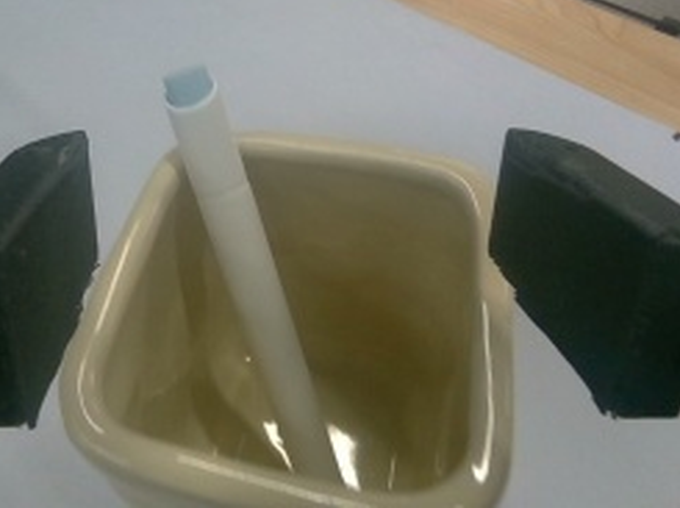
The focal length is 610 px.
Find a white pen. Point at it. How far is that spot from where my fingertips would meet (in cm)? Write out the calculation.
Where the fingertips would meet: at (299, 209), depth ~ 11.2 cm
White pen: at (248, 270), depth ~ 14.2 cm
Forward = object depth - fingertip depth = 14.2 - 11.2 = 3.0 cm
Right of the fingertips ~ -1.0 cm
Down from the fingertips ~ 1.6 cm
Straight-line distance = sqrt(forward**2 + right**2 + down**2) = sqrt(3.0**2 + (-1.0)**2 + 1.6**2) = 3.5 cm
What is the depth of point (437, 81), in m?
0.31
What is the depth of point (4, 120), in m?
0.32
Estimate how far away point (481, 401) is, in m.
0.11
